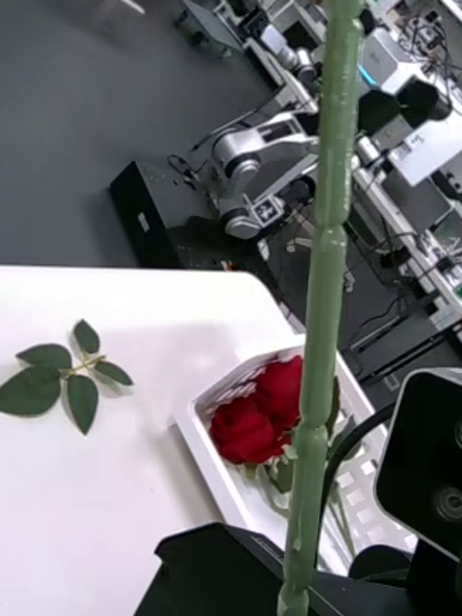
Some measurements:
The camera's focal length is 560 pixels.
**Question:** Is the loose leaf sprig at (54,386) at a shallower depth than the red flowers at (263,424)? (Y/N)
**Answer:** Y

